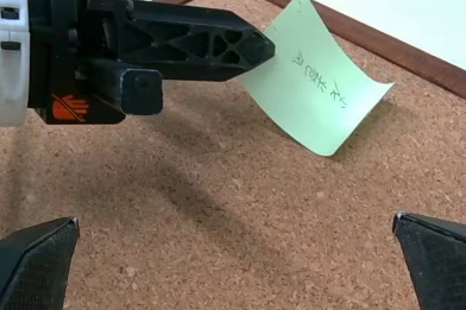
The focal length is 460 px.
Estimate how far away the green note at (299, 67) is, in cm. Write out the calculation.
Actual size ≈ 6.0 cm
Edge pixels: (266, 34), (358, 126)
Apparent size = sqrt((358 - 266)^2 + (126 - 34)^2) = 130 px
Distance = focal length * actual size / apparent size = 460 * 6.0 / 130 = 21.2 cm
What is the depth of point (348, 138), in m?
0.22
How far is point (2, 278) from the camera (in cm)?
6.8
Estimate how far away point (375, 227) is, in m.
0.18
